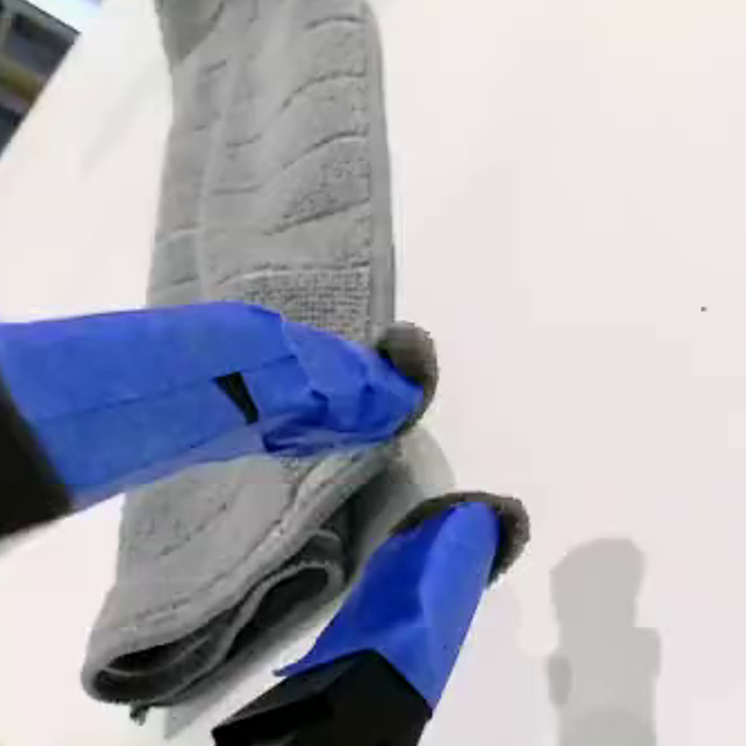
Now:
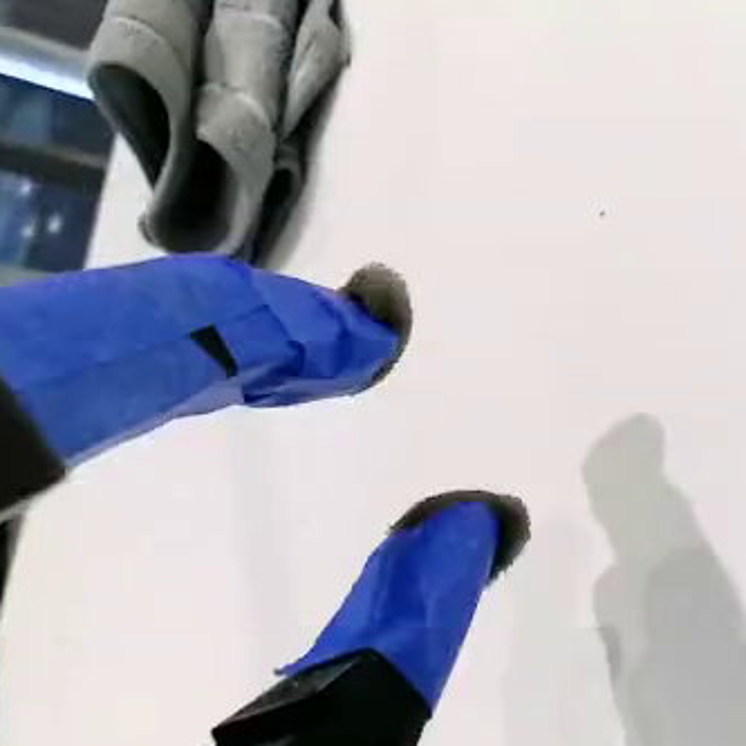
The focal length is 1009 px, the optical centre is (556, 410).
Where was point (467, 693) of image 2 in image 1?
hidden
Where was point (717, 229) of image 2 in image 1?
out of view
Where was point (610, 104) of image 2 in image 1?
out of view
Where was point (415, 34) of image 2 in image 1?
out of view
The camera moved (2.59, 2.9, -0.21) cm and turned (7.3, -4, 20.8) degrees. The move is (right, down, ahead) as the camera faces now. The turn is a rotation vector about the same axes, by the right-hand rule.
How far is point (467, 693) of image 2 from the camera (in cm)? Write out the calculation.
Same point in image 1: hidden, so can't triangulate
Depth by eye ≈ 18.4 cm
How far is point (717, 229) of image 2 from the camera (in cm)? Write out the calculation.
Same point in image 1: out of view, so can't triangulate
Depth by eye ≈ 14.9 cm
